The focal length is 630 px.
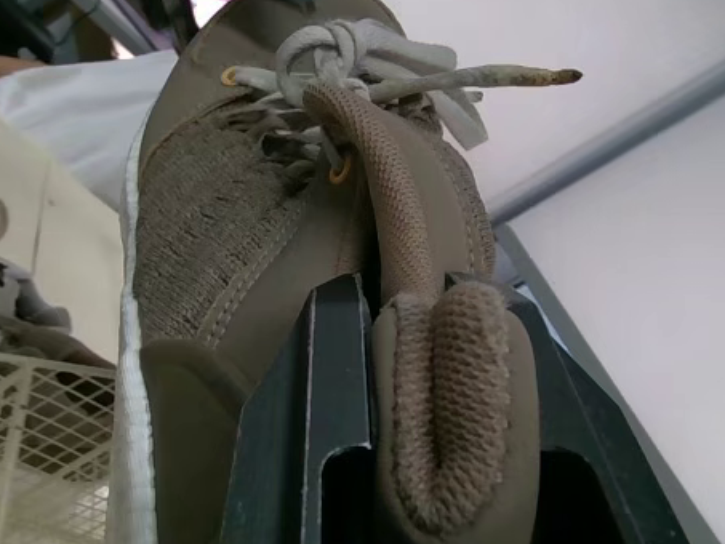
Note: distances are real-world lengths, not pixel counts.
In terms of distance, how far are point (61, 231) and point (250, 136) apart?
54.0 centimetres

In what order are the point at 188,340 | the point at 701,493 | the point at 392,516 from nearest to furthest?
the point at 392,516 → the point at 188,340 → the point at 701,493

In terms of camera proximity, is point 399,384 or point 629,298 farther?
point 629,298

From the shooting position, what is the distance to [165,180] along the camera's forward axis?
145 mm

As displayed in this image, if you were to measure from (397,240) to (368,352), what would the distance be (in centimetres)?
2.2

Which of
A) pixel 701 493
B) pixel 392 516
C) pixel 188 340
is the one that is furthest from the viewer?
pixel 701 493

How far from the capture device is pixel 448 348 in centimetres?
6.7

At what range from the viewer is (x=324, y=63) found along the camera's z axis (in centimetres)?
14.6

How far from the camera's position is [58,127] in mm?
887

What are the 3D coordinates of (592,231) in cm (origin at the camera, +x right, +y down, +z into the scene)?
(34.8, -6.2, 95.5)

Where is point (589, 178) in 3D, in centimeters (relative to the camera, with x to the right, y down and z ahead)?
(35.0, -14.5, 97.4)

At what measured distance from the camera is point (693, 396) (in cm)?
81.1

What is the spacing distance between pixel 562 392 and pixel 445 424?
0.045ft

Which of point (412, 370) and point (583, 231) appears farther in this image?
point (583, 231)

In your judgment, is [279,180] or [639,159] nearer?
[279,180]

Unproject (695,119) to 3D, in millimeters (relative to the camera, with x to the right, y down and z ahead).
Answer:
(489, -225, 925)

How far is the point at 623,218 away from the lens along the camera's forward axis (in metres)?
0.94

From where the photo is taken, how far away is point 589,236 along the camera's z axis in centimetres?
95.3

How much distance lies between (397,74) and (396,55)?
0.034 ft

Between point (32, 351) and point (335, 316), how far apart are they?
0.36 meters

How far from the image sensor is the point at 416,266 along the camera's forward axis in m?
0.09

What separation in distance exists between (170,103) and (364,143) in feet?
0.28

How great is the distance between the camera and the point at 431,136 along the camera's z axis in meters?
0.12
